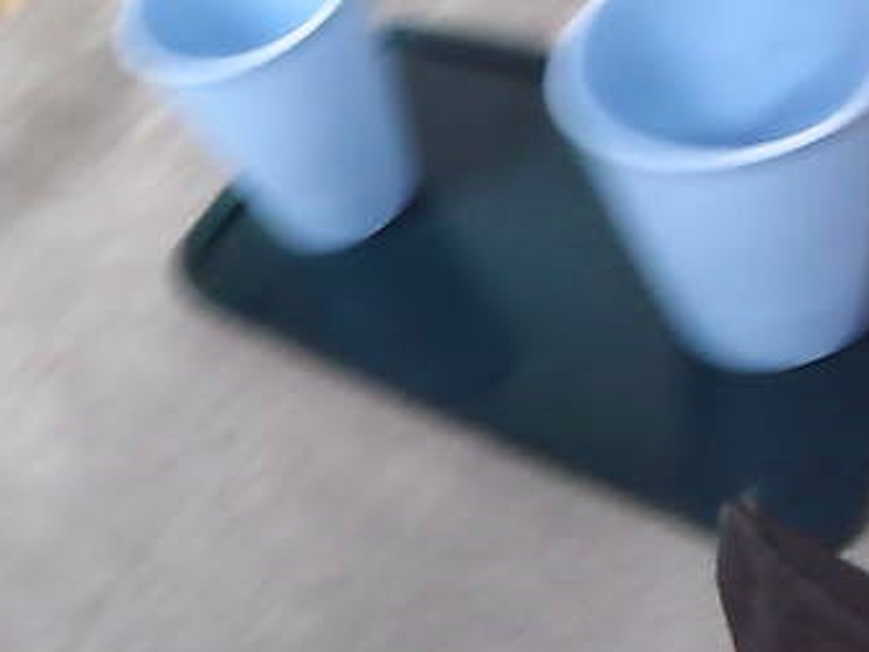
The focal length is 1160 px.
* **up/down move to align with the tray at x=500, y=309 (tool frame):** down: 0.08 m
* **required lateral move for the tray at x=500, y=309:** right
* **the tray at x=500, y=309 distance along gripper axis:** 0.26 m
